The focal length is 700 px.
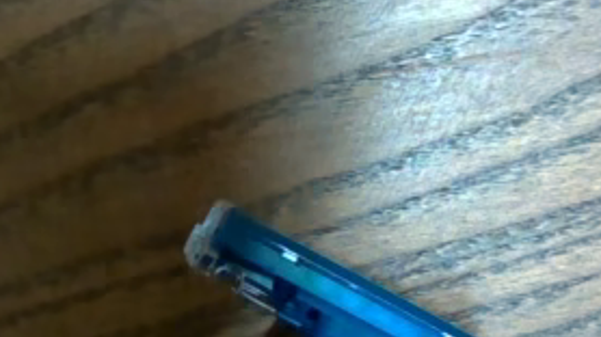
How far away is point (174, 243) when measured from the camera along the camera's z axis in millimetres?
92

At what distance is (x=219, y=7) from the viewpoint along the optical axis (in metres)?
0.089

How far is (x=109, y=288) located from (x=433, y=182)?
4.6 centimetres

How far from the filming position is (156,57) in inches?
3.51

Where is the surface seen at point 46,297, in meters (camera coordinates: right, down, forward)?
(-0.034, 0.017, 0.092)

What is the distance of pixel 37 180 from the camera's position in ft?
0.295

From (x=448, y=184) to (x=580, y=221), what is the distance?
1.9cm

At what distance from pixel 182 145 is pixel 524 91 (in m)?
0.045

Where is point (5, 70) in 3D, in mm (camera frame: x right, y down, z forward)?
(-38, -13, 88)

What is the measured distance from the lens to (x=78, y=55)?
88 mm

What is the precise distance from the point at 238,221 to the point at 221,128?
0.041 feet

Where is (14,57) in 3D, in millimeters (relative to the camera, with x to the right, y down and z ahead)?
(-37, -14, 88)

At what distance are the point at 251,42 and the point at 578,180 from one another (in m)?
0.047

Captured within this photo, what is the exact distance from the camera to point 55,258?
91 millimetres

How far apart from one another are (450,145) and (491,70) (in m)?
0.011

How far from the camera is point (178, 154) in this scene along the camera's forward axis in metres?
0.091

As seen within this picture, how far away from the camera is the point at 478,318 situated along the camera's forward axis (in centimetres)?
9.7

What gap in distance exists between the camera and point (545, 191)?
0.314 feet
